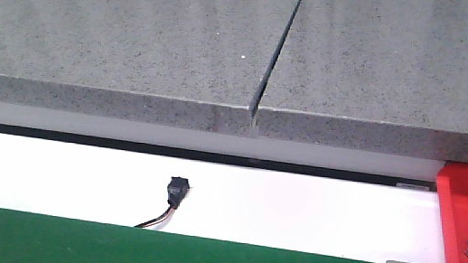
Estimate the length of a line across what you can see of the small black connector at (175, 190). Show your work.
Real size ≈ 3.3 cm
Opposite edges: (169, 202), (183, 178)
Apparent size = √((183 - 169)² + (202 - 178)²) = 28 px
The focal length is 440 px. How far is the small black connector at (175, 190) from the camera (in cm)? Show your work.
Depth = focal length · real size / apparent size = 440 · 3.3 / 28 = 51.9 cm
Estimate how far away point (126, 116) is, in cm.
52.8
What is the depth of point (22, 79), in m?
0.52
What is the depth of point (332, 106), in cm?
48.8
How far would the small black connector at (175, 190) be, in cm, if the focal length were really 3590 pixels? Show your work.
Depth = focal length · real size / apparent size = 3590 · 3.3 / 28 = 423.1 cm
